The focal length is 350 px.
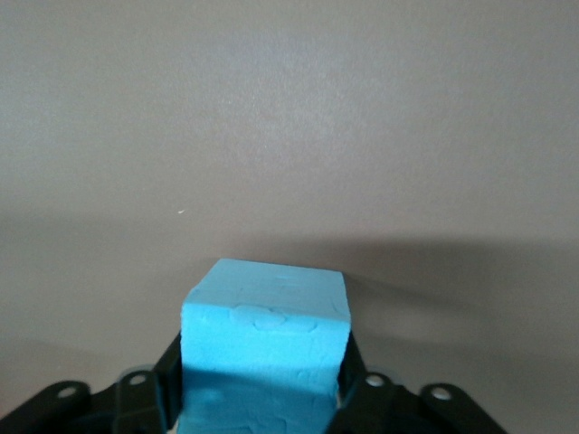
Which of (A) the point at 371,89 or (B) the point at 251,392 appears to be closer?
(B) the point at 251,392

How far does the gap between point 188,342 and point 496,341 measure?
0.470 ft

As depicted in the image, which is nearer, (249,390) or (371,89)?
(249,390)

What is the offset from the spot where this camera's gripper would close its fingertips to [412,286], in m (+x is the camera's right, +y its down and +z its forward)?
(0.071, -0.026, 0.010)

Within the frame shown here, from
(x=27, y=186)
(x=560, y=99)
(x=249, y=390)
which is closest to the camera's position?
(x=249, y=390)

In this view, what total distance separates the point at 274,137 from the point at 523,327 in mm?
152

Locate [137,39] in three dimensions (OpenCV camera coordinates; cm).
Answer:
(-8.4, -9.8, 18.9)

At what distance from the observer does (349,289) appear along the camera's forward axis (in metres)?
0.18

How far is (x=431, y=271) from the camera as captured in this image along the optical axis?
17.1 cm

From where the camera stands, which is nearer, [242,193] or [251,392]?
[251,392]

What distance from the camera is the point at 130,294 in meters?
0.20

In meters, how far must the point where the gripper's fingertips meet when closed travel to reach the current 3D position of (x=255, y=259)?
0.05

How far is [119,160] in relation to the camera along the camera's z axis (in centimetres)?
19.8

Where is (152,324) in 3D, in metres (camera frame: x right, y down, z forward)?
(-0.082, 0.062, 0.204)

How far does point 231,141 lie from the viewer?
184mm

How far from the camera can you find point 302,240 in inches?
7.17

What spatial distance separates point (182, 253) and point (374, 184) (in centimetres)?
11.1

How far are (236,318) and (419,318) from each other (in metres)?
0.10

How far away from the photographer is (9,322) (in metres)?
0.23

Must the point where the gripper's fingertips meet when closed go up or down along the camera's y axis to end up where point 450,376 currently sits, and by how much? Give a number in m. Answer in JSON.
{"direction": "down", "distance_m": 0.020}

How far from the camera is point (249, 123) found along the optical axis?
0.18 m

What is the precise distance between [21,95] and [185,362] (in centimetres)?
19.2

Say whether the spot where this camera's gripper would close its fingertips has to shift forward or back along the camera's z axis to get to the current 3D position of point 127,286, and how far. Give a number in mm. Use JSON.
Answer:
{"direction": "forward", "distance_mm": 42}

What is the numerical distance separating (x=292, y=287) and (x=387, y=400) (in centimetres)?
6.1

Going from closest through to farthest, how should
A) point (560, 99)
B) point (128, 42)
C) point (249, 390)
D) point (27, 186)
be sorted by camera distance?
point (249, 390), point (560, 99), point (128, 42), point (27, 186)

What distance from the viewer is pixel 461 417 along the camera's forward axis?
9.4 cm

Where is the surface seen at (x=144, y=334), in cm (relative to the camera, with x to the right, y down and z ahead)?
(-8.7, 6.9, 20.6)
